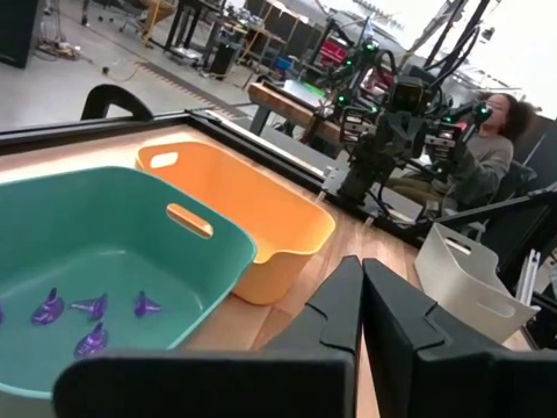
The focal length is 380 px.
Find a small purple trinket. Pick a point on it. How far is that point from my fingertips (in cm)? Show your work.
Where the fingertips would meet: pixel (365, 277), depth: about 11.0 cm
Small purple trinket: pixel (48, 311), depth: about 25.5 cm
Forward = object depth - fingertip depth = 25.5 - 11.0 = 14.5 cm
Right of the fingertips: about -20.4 cm
Down from the fingertips: about 4.9 cm
Total distance = sqrt(forward^2 + right^2 + down^2) = sqrt(14.5^2 + (-20.4)^2 + 4.9^2) = 25.5 cm
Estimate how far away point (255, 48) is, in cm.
533.5
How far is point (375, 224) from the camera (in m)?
0.762
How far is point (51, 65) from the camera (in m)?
3.184
